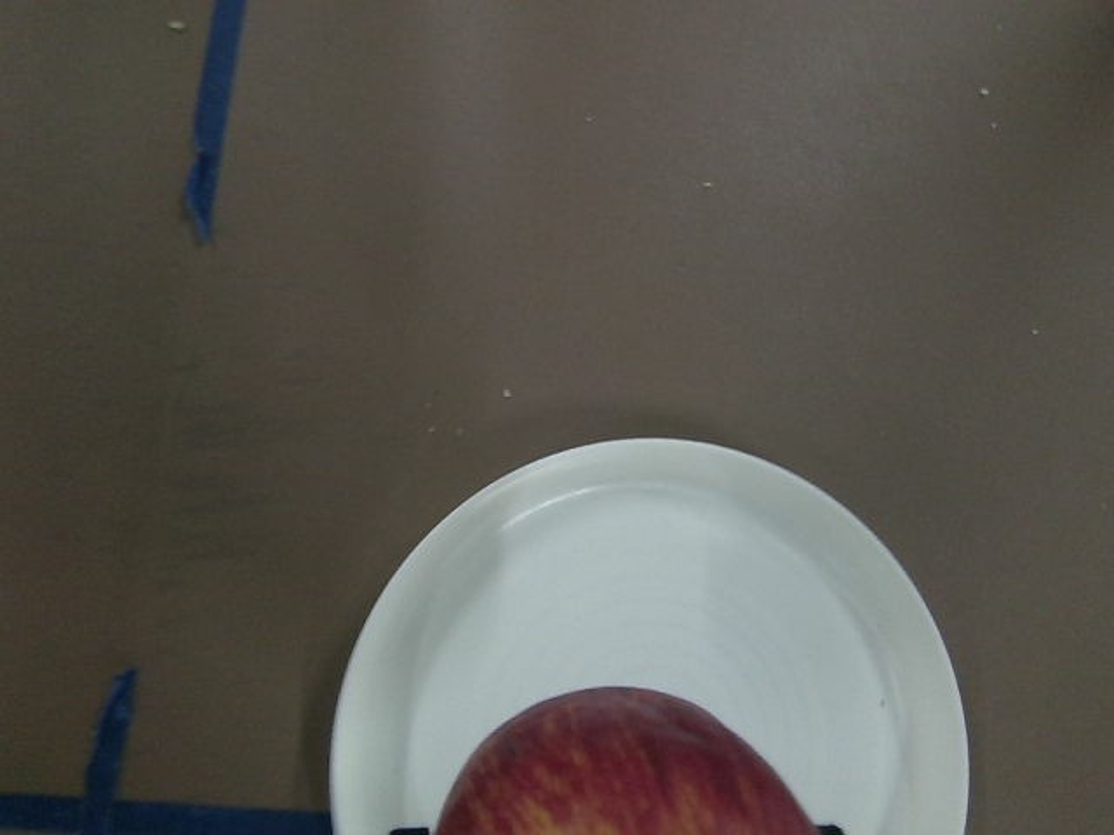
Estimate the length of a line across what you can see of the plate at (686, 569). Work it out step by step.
Physical size: about 17.8 cm
Edges: (359, 636), (940, 636)
Size in the image = 940 - 359 = 581 px
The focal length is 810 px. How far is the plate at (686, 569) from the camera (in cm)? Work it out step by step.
Distance = focal length * physical size / size in the image = 810 * 17.8 / 581 = 24.8 cm
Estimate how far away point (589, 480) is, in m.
0.25
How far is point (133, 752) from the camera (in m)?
0.23
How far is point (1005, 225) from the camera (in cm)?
29.4
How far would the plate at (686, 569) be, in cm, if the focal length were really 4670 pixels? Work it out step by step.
Distance = focal length * physical size / size in the image = 4670 * 17.8 / 581 = 143.1 cm
